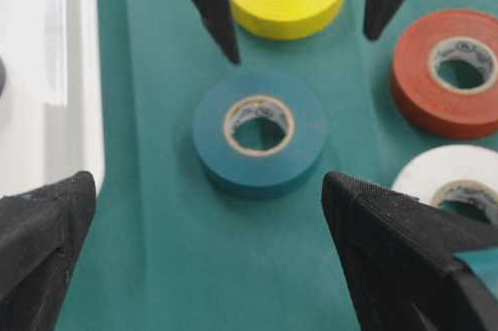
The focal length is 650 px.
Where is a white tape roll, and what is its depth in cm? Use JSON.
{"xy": [476, 176], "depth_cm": 31.9}
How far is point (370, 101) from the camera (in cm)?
36.4
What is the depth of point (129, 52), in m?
0.39
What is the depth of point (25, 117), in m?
0.38
